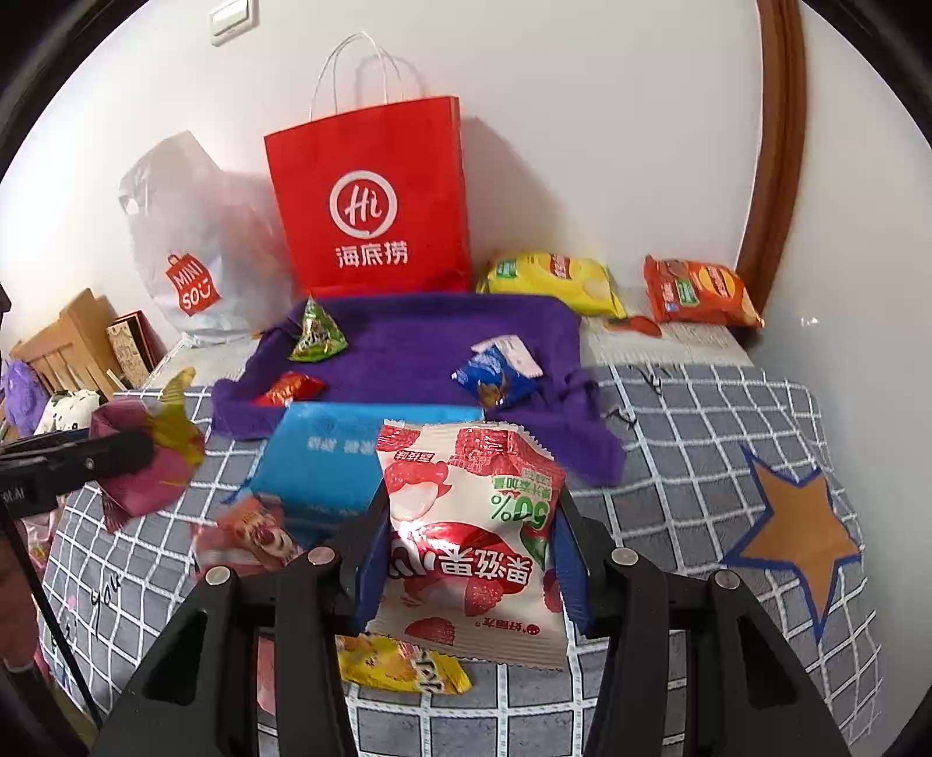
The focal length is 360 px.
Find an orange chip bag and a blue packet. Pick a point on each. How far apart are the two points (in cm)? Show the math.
Orange chip bag: pixel (684, 290), depth ≈ 42.2 cm
Blue packet: pixel (487, 374), depth ≈ 31.9 cm
Gap across the image ≈ 30.8 cm
Depth gap = 42.2 - 31.9 = 10.3 cm
Straight-line distance = √(gap across the image² + depth gap²) = √(30.8² + 10.3²) = 32.5 cm
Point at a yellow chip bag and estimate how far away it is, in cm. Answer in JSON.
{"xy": [581, 282], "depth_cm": 43.3}
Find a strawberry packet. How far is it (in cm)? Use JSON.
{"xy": [470, 587], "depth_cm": 8.8}
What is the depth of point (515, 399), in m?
0.32
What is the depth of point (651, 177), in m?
0.40
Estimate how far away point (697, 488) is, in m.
0.24
